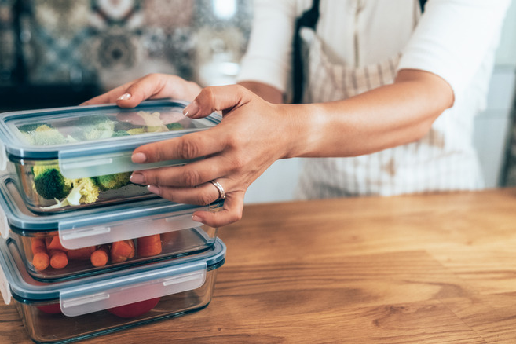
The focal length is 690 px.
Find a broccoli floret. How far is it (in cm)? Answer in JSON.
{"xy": [44, 135], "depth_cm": 57.7}
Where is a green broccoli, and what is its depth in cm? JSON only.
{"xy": [78, 193], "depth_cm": 56.5}
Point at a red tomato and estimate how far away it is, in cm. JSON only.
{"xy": [134, 308], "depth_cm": 61.6}
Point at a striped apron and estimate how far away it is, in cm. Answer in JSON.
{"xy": [393, 163], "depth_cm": 102.3}
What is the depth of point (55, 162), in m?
0.539
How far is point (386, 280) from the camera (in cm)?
71.3
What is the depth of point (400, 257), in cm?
76.4
